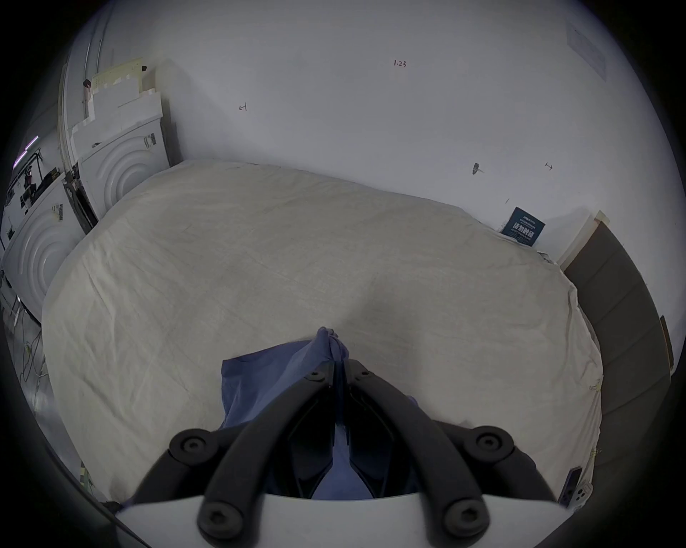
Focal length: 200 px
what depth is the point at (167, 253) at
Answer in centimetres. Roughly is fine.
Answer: 36 cm
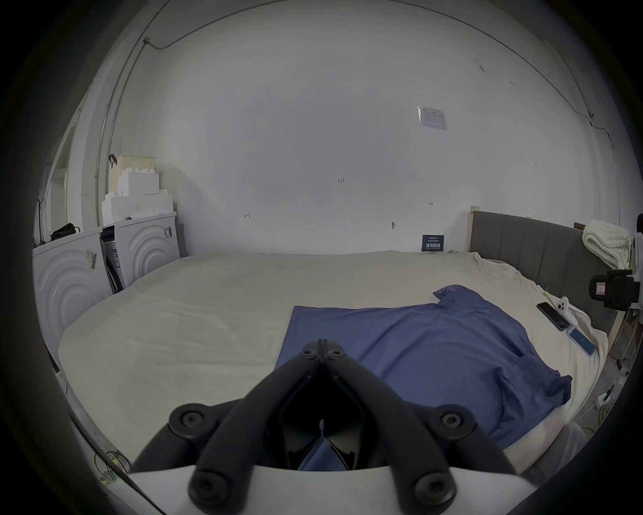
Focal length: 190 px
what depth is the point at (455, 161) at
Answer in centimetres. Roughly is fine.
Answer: 101 cm
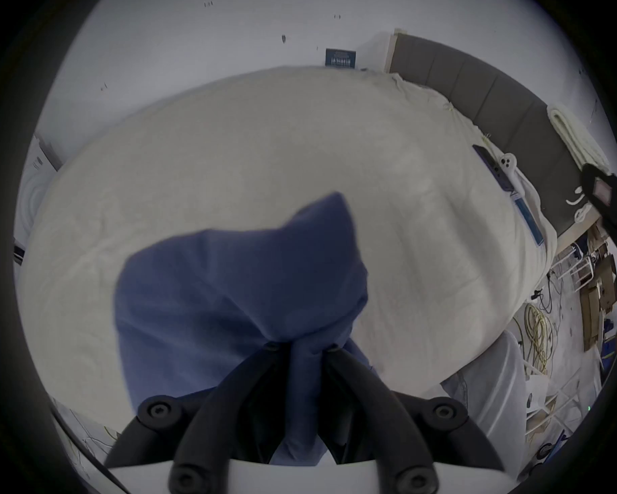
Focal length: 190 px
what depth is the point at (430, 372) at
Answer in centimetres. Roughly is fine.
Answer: 15 cm
